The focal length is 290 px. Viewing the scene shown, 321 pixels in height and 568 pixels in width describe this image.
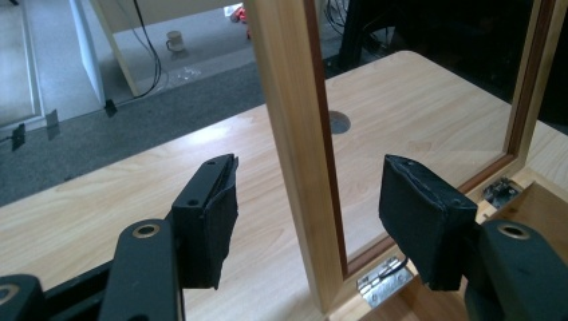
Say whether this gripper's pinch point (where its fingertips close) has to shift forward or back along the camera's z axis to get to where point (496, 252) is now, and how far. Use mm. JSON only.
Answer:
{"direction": "back", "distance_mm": 55}

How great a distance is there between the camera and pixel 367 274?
192 millimetres

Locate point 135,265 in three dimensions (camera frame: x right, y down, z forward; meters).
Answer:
(-0.029, 0.021, 0.056)

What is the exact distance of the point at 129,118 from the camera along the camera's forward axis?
1.393m

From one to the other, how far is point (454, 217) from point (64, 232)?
13.89 inches

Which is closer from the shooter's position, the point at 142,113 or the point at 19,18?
the point at 142,113

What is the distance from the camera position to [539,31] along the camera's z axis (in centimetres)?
19.8

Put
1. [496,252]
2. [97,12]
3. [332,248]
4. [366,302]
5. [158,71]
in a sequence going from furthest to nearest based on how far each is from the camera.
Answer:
1. [158,71]
2. [97,12]
3. [366,302]
4. [332,248]
5. [496,252]

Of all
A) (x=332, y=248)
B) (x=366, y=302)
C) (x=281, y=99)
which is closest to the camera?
(x=281, y=99)

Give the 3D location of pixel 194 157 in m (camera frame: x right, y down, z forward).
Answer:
(-0.111, -0.004, 0.363)

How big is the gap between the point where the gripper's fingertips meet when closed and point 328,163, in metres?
0.027

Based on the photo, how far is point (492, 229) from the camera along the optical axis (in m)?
0.065

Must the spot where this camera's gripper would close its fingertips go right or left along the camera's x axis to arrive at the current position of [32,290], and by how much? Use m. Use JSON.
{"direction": "left", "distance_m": 0.055}

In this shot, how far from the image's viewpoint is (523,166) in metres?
0.256

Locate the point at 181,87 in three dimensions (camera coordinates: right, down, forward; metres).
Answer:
(-0.549, -0.392, 1.556)

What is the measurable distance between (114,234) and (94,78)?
1.435 metres

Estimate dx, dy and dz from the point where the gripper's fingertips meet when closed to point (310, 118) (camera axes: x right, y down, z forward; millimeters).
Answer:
(2, -25, 10)

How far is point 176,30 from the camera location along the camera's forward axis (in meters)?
1.998

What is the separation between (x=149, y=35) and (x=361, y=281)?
7.181ft

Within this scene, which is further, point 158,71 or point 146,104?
point 158,71

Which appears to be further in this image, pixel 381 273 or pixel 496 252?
pixel 381 273

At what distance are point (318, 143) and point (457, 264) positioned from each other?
2.85 inches

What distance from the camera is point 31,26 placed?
2.003 meters

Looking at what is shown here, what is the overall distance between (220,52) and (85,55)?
2.352 feet

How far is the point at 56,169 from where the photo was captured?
1182 mm

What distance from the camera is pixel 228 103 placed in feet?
4.833

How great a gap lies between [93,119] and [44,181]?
0.372 metres
